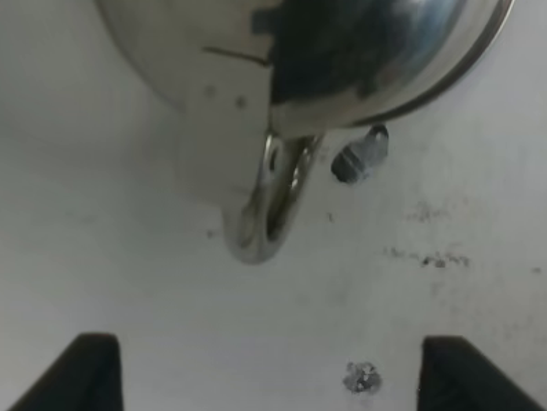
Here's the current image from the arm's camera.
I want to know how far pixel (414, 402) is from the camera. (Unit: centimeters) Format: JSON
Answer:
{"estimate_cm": 25.9}
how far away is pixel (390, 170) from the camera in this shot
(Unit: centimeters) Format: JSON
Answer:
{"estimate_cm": 24.4}
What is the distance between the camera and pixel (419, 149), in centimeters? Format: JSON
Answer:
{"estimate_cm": 24.1}
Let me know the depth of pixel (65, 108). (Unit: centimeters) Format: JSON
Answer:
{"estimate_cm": 26.4}
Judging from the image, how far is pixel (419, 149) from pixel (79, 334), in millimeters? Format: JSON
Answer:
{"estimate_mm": 129}
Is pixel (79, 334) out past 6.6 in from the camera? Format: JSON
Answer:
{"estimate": true}
